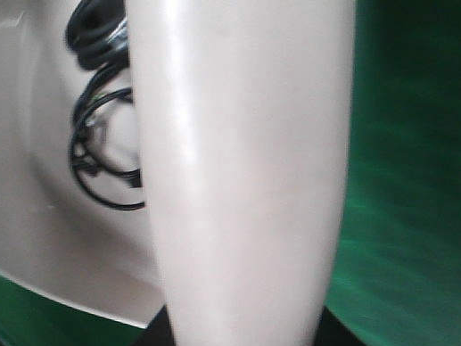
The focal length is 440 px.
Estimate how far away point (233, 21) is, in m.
0.07
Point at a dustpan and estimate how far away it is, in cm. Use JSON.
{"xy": [14, 196], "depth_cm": 25.7}
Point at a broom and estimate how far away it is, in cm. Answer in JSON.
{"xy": [242, 177], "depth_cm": 7.2}
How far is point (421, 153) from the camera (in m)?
0.22
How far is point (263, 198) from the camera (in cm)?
7.3
